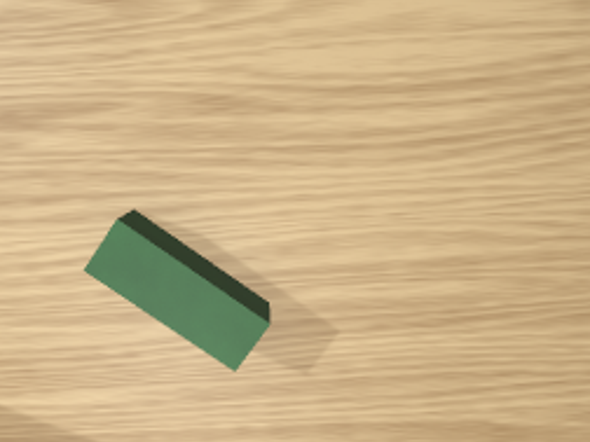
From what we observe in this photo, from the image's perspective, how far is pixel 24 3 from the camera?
429 mm

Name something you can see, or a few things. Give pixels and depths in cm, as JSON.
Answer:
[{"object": "block", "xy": [181, 288], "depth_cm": 40.0}]

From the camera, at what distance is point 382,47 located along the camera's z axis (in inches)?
17.49

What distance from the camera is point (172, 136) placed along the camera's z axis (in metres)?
0.443

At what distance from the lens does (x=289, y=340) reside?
1.524 feet

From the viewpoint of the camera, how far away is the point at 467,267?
1.524 ft

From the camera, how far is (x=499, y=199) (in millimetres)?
460

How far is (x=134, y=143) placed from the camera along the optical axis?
44.3 centimetres

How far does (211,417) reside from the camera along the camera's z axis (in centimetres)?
46.9

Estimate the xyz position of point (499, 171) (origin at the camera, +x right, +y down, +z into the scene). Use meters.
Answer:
(0.135, -0.031, 0.458)
